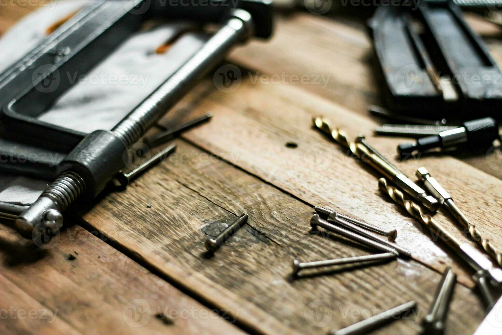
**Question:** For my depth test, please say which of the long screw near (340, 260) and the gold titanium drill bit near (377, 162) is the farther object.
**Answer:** The gold titanium drill bit

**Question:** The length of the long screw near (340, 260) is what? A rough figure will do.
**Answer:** 5 cm

